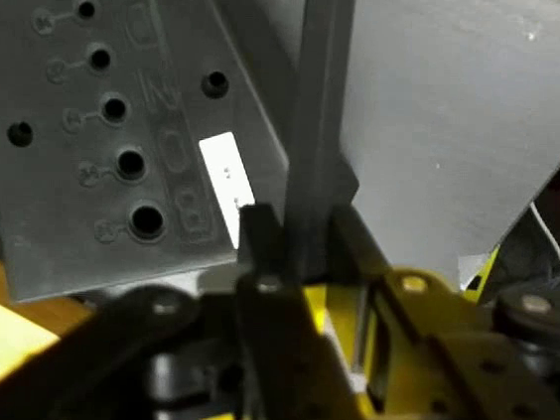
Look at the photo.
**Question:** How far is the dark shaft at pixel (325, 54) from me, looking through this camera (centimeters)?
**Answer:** That's 15.4 cm.

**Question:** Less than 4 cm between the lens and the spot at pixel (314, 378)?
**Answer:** no

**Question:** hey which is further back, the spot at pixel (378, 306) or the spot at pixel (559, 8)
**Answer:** The spot at pixel (559, 8) is deeper.

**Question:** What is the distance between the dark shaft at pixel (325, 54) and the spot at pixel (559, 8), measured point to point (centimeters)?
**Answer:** My estimate is 15.9 cm.

